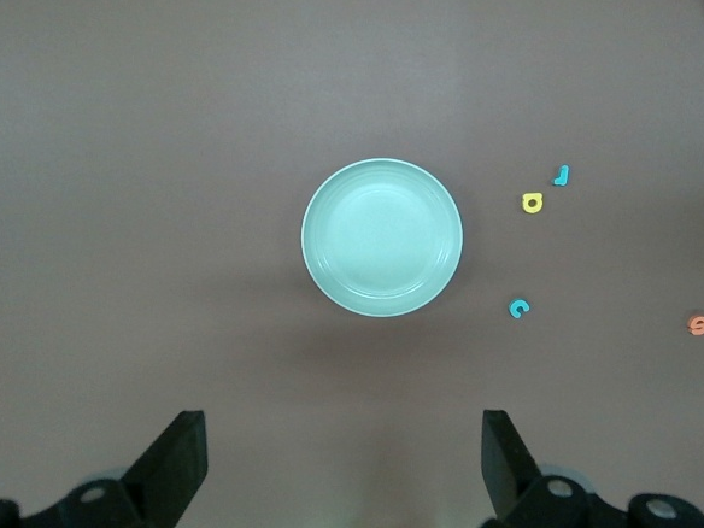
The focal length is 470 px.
Compared with the jaws, the green plate @ x=380, y=227 is off to the right.
The forward distance from the fingertips along the gripper's axis to the green plate @ x=380, y=227 is 43.3 cm.
